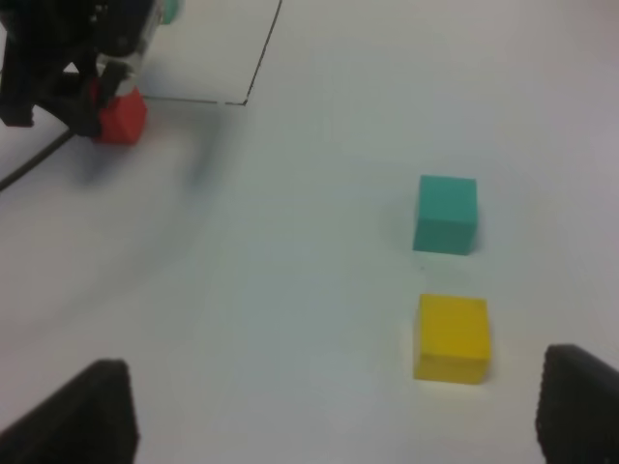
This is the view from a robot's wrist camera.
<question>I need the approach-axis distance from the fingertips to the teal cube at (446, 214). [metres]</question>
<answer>0.275 m</answer>
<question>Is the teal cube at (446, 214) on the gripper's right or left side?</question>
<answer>right</answer>
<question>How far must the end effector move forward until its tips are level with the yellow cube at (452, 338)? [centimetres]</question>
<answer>19.3 cm</answer>
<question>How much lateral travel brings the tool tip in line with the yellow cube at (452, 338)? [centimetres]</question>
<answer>right by 8.6 cm</answer>
